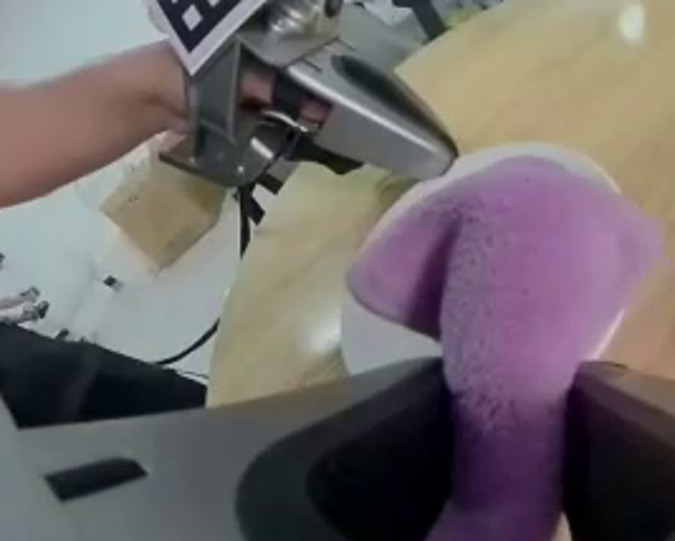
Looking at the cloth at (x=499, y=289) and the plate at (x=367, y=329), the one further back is the plate.
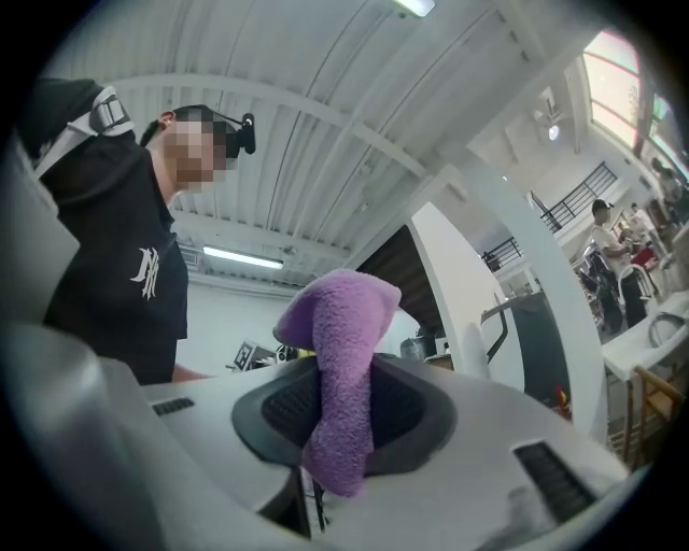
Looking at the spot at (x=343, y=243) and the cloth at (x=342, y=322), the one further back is the spot at (x=343, y=243).
